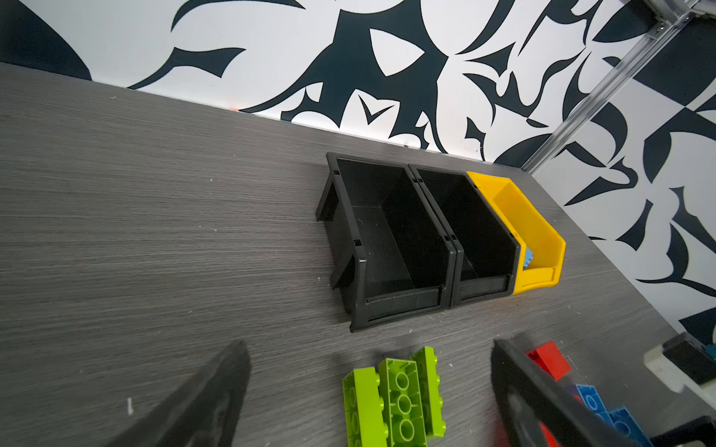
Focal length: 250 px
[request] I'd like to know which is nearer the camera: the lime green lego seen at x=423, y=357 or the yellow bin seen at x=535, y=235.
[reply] lime green lego
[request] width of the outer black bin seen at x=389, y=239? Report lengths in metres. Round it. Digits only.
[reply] 0.13
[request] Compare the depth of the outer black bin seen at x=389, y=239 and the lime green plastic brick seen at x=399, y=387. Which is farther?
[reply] outer black bin
